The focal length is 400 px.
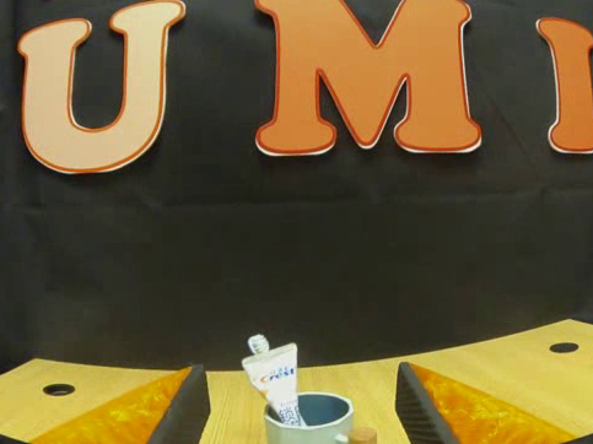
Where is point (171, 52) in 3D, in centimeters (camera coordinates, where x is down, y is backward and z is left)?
(-31.4, -56.5, 20.6)

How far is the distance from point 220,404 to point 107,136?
506 millimetres

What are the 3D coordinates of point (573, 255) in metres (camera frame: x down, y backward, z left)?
(0.086, -0.670, -0.576)

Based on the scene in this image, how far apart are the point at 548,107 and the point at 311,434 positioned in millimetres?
729

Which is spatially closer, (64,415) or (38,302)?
(64,415)

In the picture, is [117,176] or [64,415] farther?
[117,176]

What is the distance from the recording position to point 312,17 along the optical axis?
0.57 metres

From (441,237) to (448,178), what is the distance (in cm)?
11.5

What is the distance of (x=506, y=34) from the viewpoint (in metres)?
0.59

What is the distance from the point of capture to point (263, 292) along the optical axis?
2.070 ft

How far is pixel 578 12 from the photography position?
1.921ft

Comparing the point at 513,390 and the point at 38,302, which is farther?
the point at 38,302

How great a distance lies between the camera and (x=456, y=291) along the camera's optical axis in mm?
660

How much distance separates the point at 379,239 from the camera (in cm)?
63.3

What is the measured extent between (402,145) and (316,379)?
470 mm

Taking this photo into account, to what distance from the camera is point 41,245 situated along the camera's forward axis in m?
0.59

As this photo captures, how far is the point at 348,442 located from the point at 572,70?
0.83 meters

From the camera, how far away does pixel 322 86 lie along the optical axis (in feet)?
1.92

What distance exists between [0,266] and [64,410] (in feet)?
1.05

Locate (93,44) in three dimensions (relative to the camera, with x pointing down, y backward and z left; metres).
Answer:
(-0.350, -0.560, 0.359)

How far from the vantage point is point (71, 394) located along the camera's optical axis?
20.14 inches
